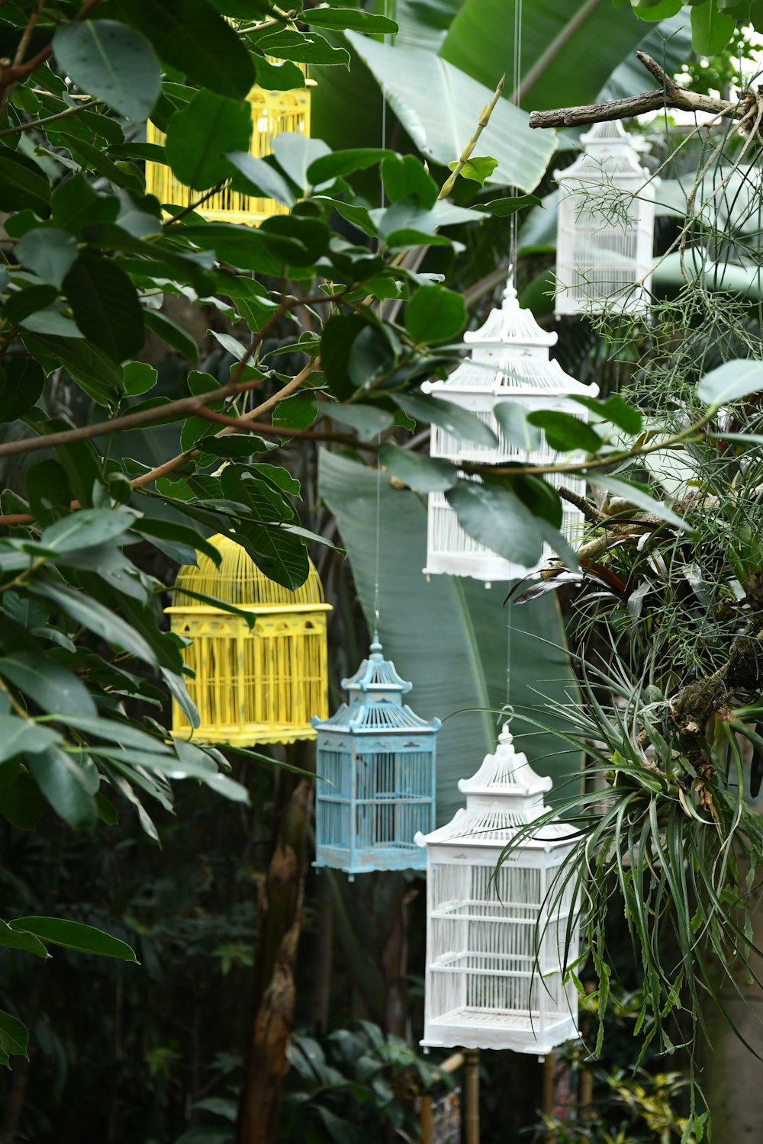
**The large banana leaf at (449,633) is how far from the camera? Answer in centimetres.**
436 centimeters.

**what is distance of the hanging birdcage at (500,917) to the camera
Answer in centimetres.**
372 centimeters.

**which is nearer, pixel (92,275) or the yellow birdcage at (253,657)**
Pixel (92,275).

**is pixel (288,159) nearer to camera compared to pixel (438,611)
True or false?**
True.

